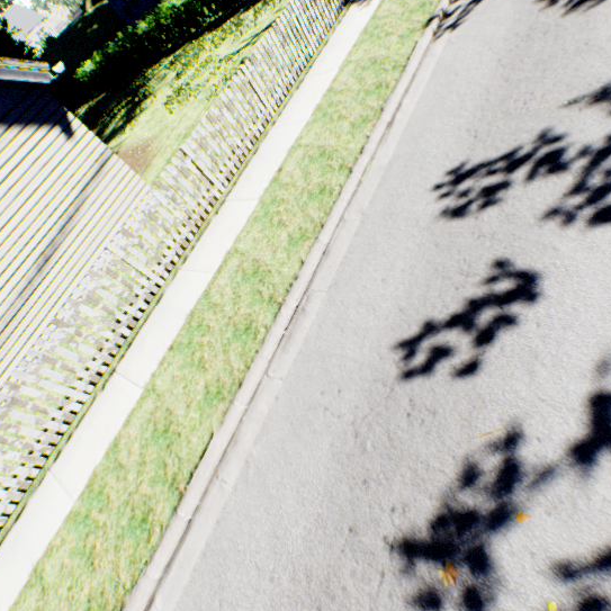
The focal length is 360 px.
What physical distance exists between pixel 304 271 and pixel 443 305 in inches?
81.9

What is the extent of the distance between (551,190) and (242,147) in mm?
6502

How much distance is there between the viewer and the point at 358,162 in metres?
5.99

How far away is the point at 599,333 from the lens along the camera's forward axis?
10.0ft

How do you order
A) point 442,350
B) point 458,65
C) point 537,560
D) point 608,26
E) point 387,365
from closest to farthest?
point 537,560 < point 442,350 < point 387,365 < point 608,26 < point 458,65

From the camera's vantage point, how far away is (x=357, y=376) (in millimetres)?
4040

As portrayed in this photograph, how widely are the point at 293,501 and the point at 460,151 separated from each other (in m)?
4.97

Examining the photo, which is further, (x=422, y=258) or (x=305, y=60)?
(x=305, y=60)

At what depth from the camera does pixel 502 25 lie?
241 inches

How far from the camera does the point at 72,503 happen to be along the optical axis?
522 cm

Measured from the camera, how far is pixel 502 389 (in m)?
3.21

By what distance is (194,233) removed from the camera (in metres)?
7.94

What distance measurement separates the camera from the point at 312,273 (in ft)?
17.3

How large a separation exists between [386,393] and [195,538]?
2.70m

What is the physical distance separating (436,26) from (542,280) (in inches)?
253

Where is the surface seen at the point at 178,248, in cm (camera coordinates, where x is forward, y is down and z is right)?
(748, -118, -262)

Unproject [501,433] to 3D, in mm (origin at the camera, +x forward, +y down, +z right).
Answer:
(3036, 1091, 1665)

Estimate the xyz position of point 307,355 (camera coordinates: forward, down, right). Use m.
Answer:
(4.57, 0.63, 0.03)

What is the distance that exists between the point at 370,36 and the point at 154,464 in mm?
9698

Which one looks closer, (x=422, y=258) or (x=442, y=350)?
(x=442, y=350)

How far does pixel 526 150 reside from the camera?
4.47 m

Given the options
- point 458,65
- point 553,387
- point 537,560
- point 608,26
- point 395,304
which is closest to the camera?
point 537,560

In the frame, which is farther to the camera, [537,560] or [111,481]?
[111,481]
